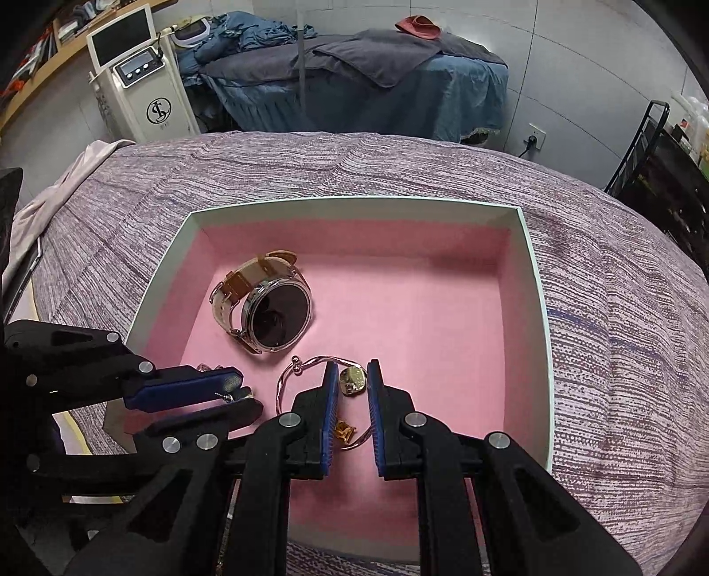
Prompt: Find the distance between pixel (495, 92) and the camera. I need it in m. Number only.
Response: 0.567

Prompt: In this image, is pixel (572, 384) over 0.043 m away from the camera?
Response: yes

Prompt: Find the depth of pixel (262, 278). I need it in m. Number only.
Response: 0.169

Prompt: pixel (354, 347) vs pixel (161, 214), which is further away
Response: pixel (161, 214)

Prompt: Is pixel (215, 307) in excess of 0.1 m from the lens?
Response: yes

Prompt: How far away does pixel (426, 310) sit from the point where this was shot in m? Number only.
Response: 0.145

